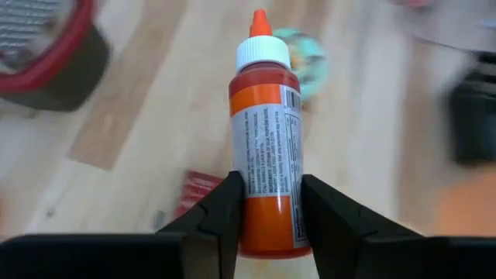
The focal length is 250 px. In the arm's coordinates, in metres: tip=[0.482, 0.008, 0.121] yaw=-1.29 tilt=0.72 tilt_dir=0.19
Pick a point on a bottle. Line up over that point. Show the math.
Bottle: at (264, 147)
Where the gripper would land: (272, 183)
Offset right in the image ≈ -0.005 m
Offset up in the image ≈ 0.011 m
Image right, in the arm's axes = (cos(yaw), sin(yaw)) = (cos(-1.29), sin(-1.29)) = (0.277, -0.961)
Image up, in the arm's axes = (-sin(yaw), cos(yaw)) = (0.961, 0.277)
Move = offset right × image right + offset up × image up = -0.005 × (0.277, -0.961) + 0.011 × (0.961, 0.277) = (0.009, 0.008) m
Target = tip + move = (0.482, 0.008) + (0.009, 0.008) = (0.491, 0.016) m
Length of the move = √(0.009² + 0.008²) = 0.012 m
Lined up already (within 0.02 m)? 0.012 < 0.02, so yes
